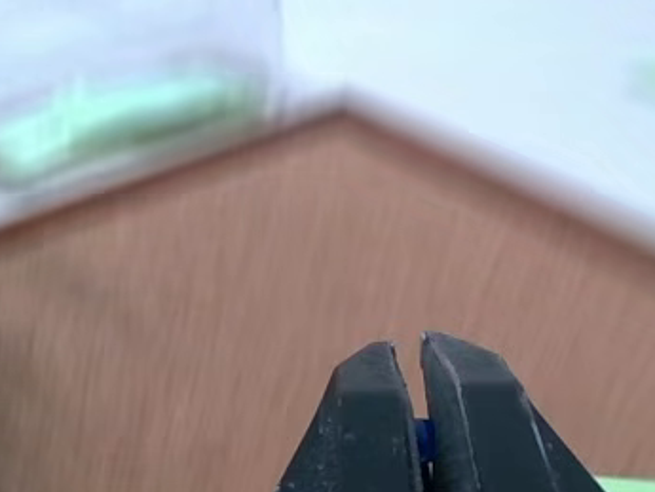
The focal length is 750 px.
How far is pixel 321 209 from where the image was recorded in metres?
0.256

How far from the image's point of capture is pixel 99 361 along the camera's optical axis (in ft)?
0.631

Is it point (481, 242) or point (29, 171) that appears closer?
point (481, 242)

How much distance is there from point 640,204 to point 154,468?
19.6 centimetres

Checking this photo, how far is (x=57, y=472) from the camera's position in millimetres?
161

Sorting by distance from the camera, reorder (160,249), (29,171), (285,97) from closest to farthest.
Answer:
1. (160,249)
2. (29,171)
3. (285,97)

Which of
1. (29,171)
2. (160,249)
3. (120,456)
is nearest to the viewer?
(120,456)

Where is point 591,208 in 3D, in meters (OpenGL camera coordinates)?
(0.090, 0.013, -0.252)

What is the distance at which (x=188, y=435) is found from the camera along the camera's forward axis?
0.170 m

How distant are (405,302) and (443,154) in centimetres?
9.5

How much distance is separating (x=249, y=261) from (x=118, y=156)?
0.371 feet

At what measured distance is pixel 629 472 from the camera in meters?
0.158

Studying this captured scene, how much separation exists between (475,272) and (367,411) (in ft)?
0.502

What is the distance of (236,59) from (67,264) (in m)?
0.164

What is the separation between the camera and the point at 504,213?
0.252m

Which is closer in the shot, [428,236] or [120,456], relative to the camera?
[120,456]

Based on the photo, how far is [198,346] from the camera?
197mm

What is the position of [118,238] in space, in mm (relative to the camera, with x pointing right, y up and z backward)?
(-67, 2, -243)

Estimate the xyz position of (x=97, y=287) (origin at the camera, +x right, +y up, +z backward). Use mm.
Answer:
(-67, -12, -220)

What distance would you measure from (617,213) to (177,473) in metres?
0.181

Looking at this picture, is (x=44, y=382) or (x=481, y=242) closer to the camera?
(x=44, y=382)

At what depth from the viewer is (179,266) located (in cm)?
22.9

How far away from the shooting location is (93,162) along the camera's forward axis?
1.014ft
